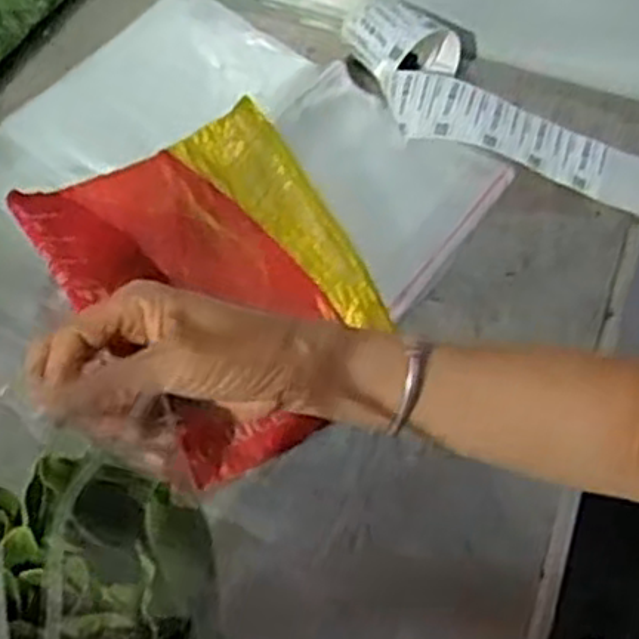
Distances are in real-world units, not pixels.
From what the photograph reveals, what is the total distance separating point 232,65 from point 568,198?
0.351 meters

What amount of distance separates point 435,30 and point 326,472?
42.9 cm

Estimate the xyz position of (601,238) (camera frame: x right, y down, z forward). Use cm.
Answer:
(24.0, -6.8, 84.4)

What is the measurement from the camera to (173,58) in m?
0.944

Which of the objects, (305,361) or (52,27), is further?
(52,27)

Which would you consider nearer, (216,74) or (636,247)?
(636,247)

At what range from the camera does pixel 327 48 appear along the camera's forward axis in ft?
3.158

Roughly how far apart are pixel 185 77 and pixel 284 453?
420mm

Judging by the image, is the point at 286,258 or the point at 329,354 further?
the point at 286,258

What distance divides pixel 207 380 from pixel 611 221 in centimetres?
52.5

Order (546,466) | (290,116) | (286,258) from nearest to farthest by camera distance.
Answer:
(546,466), (286,258), (290,116)

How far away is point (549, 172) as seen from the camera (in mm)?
844

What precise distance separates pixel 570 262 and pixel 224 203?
11.65 inches

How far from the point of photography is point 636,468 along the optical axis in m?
0.495

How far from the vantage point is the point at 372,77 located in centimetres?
92.6

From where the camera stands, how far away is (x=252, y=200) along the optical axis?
807 millimetres

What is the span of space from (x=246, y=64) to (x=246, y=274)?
271 millimetres

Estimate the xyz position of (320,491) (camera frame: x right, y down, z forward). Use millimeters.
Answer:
(0, 127, 714)

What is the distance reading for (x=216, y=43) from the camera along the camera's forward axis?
38.10 inches

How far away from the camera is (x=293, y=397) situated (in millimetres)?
468

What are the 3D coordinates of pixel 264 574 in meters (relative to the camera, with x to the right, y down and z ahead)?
(-0.040, 0.184, 0.693)

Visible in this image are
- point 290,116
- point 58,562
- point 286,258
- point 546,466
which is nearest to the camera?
point 58,562

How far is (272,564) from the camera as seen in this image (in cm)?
69.5
